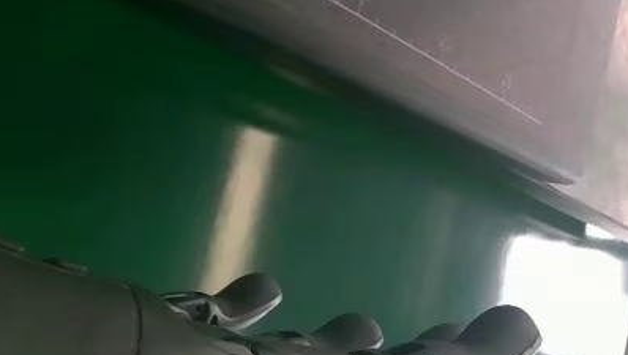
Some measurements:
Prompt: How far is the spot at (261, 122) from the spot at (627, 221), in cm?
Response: 32.4 cm

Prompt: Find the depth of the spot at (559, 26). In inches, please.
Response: 11.9 in

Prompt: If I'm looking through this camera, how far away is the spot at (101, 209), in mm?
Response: 227 mm

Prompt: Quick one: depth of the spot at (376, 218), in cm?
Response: 32.9 cm

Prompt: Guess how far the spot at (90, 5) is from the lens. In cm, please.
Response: 21.1 cm

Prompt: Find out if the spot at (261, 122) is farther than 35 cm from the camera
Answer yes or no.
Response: no

